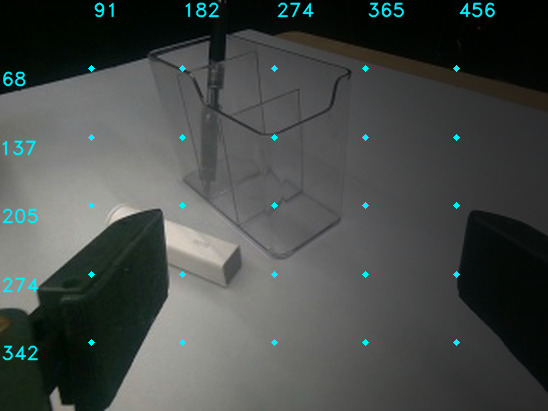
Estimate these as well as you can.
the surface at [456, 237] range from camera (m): 0.234
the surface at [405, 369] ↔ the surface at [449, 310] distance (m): 0.043
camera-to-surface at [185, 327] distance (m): 0.195
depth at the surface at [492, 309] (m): 0.081
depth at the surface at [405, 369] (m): 0.171
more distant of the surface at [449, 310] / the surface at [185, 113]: surface at [185, 113]
